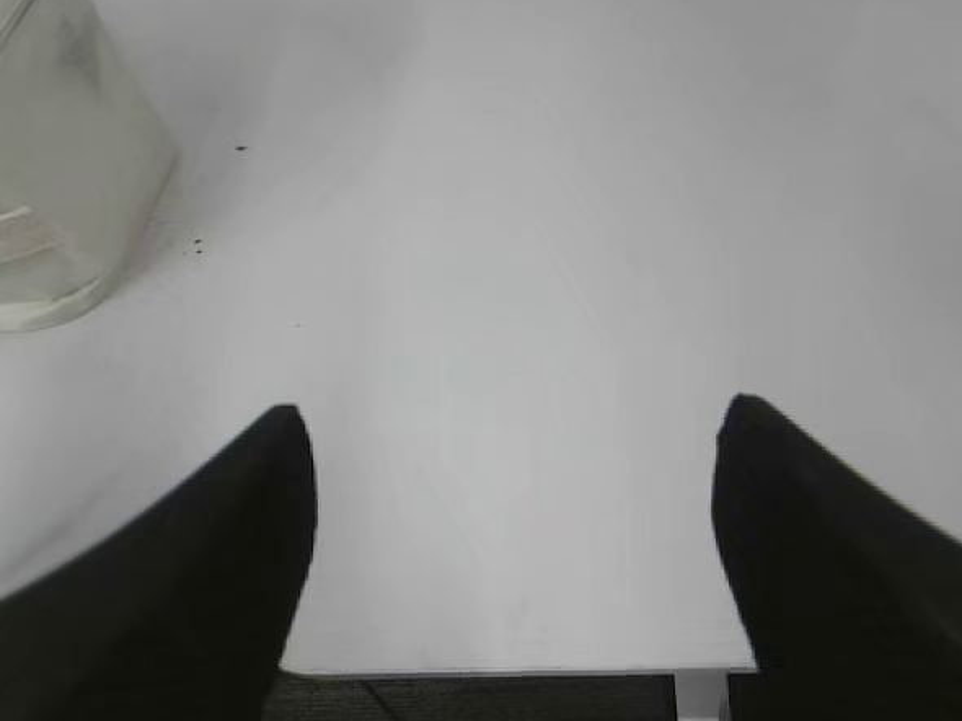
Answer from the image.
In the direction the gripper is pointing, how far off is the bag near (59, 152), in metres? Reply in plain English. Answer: The bag near (59, 152) lies ahead of the gripper tips, along the gripper axis, by 0.241 m.
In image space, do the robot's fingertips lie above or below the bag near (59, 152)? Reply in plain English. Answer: The robot's fingertips appear below the bag near (59, 152) in the 2D image.
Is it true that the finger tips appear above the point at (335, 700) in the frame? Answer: Yes.
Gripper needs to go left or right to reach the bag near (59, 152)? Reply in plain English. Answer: With the gripper as reference, the bag near (59, 152) sits to the left.
